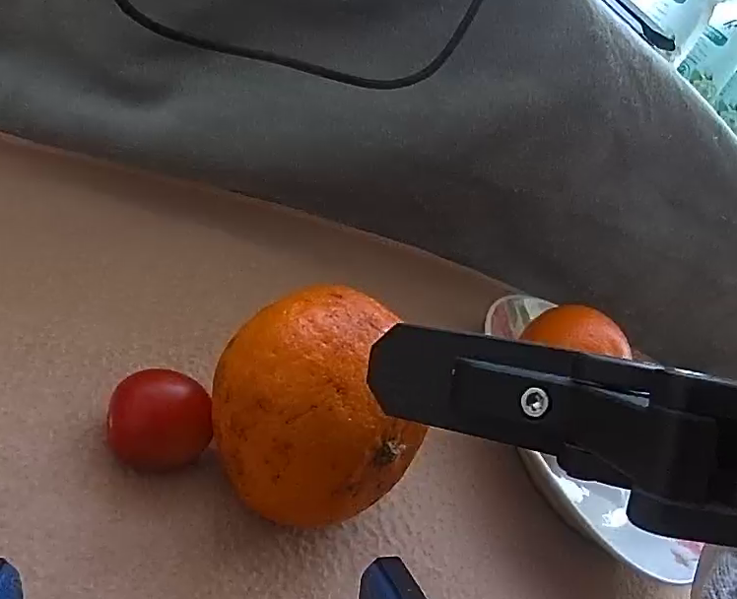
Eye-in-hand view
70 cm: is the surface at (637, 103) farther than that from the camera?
No

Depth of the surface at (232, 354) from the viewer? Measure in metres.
About 0.158 m from the camera.

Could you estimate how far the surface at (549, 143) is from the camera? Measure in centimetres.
It's 29.4 cm away.

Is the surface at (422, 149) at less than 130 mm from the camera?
No

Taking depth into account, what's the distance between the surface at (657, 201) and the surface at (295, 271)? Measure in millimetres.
Just about 231 mm.

